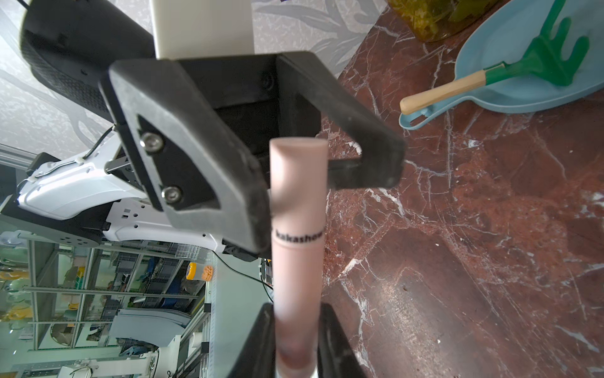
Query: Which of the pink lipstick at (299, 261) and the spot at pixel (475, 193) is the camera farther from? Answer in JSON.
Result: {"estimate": "spot at pixel (475, 193)"}
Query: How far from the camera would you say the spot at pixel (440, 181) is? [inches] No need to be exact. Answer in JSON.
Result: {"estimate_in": 11}
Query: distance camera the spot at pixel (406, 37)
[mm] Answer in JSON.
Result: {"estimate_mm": 396}
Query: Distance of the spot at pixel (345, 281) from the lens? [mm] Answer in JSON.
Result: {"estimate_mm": 352}
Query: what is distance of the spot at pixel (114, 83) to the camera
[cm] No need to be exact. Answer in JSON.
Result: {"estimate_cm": 8}
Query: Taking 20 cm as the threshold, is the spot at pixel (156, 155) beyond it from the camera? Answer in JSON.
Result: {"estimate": false}
